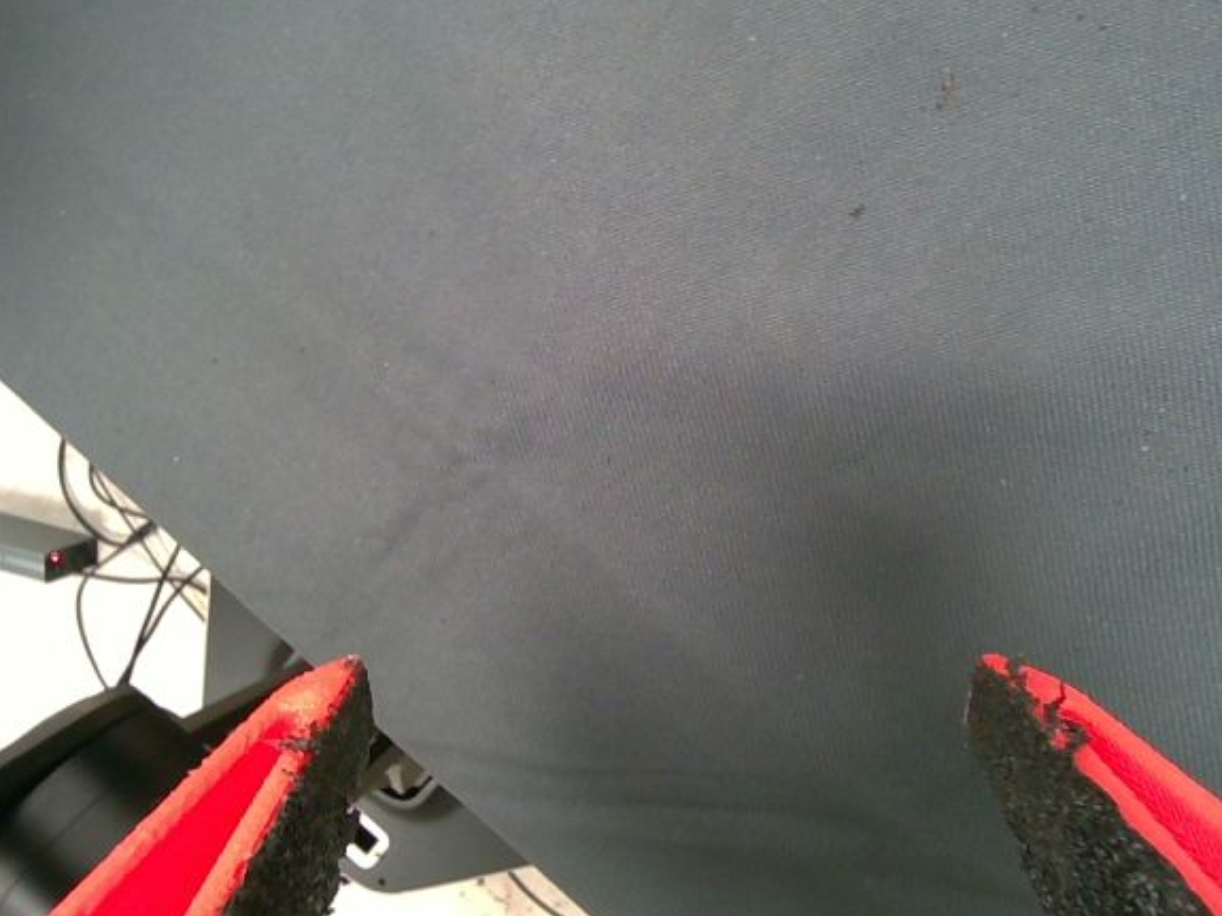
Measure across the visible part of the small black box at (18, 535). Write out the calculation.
Actual span ≈ 11.5 cm
Edges: (9, 572), (23, 516)
Apparent span = √((23 − 9)² + (572 − 516)²) = 58 px
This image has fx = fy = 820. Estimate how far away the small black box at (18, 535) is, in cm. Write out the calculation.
Distance from the camera = focal length × actual span / apparent span = 820 × 11.5 / 58 = 162.6 cm
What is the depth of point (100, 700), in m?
0.480
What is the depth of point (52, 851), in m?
0.413
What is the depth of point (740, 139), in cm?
15.0
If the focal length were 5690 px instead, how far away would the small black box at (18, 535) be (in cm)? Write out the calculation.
Distance from the camera = focal length × actual span / apparent span = 5690 × 11.5 / 58 = 1128.2 cm
